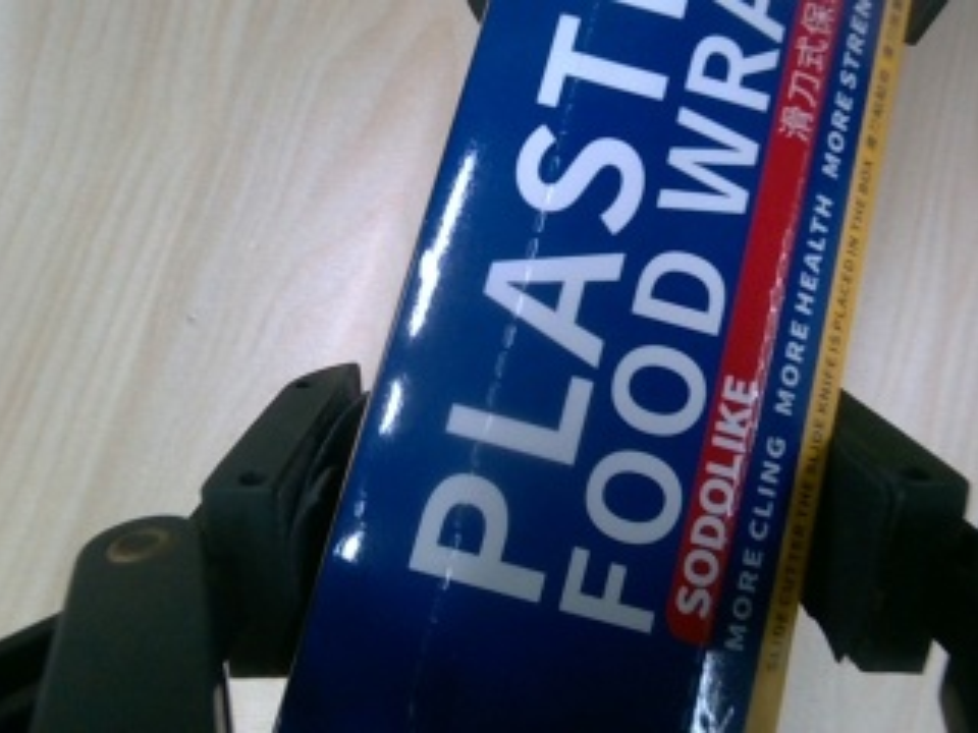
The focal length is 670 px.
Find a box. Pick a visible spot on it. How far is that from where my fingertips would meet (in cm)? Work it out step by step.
Where the fingertips would meet: at (545, 410), depth ≈ 11.4 cm
Box: at (557, 587), depth ≈ 6.7 cm
Ahead = object depth - fingertip depth = 6.7 - 11.4 = -4.7 cm
Right of the fingertips ≈ -0.3 cm
Down from the fingertips ≈ 1.5 cm
Total distance = √(ahead² + right² + down²) = √((-4.7)² + (-0.3)² + 1.5²) = 4.9 cm
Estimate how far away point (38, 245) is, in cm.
18.2
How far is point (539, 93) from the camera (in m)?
0.070
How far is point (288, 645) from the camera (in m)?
0.074
